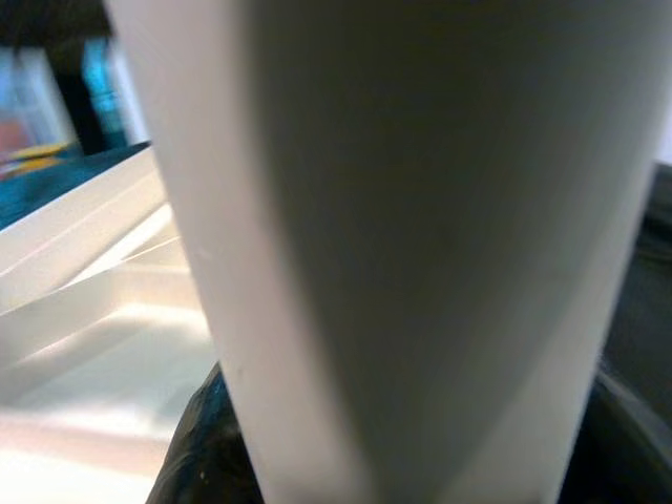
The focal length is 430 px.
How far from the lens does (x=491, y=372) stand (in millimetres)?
55

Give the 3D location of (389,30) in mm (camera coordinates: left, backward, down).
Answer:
(-5, -40, -21)

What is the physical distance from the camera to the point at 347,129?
0.044 metres

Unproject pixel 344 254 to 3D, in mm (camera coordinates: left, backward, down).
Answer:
(-1, -49, 1)

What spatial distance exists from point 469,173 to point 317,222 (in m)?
0.017

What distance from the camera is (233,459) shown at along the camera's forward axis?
6.2 centimetres

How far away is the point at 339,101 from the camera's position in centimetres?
4.3

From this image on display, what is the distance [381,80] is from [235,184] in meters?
0.020

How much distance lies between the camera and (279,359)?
5.6cm

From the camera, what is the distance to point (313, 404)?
5.7cm

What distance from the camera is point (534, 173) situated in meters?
0.047

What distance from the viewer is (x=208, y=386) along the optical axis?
0.068 m

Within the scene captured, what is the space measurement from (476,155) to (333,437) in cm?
4.1

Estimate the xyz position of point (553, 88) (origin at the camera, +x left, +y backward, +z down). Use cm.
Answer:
(-2.3, -4.4, -1.7)

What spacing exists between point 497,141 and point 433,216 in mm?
10

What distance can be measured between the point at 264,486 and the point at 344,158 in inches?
2.01

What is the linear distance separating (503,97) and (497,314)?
0.082 feet

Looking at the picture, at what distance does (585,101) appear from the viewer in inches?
1.82
